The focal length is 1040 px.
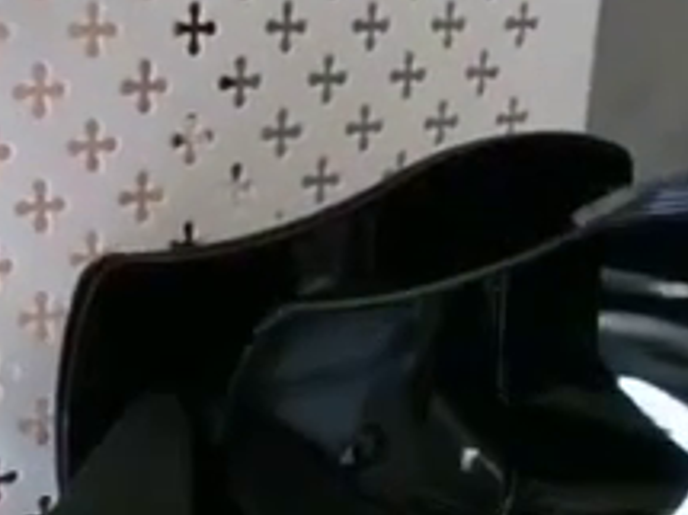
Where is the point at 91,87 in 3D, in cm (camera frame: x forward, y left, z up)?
(13.9, 3.4, 2.3)

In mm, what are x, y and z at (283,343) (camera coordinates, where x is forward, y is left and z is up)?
(117, 7, -10)

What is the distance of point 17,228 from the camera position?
0.136 meters

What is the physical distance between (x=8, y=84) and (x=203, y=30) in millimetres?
31

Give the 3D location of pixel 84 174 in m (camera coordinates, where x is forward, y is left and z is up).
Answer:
(0.141, 0.036, 0.012)

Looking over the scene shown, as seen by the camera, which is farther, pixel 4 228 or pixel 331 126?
pixel 331 126

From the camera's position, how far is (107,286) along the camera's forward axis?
0.108 metres

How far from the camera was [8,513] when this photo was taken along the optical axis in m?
0.146

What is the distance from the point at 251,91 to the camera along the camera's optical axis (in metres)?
0.155

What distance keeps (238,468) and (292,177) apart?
0.082 meters

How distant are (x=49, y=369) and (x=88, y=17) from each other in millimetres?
50

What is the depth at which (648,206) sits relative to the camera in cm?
13.1

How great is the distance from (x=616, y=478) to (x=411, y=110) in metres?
0.067

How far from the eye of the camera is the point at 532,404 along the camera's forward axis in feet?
0.447

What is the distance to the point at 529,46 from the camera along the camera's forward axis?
18.8 cm

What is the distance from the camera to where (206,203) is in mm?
155

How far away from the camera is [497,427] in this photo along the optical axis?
0.442 feet

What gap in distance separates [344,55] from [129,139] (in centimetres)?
3.9

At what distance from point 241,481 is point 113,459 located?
0.44 inches
